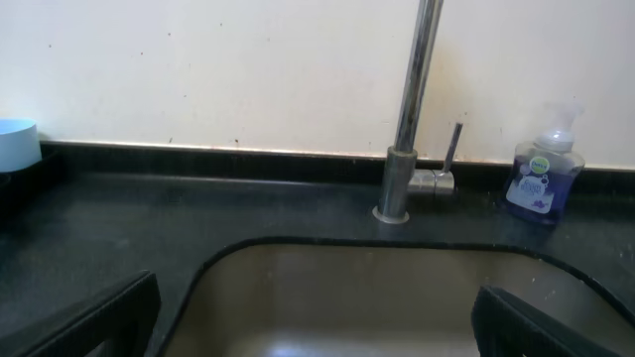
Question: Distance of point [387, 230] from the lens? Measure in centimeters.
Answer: Approximately 42.0 cm.

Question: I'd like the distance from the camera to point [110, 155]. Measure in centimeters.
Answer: Approximately 50.2 cm.

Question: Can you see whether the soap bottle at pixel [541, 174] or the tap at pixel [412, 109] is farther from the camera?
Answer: The soap bottle.

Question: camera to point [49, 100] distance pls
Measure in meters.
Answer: Approximately 0.476 m.

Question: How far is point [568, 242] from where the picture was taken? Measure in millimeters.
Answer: Approximately 416 mm.

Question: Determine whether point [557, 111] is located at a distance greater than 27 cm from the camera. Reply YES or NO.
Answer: YES.

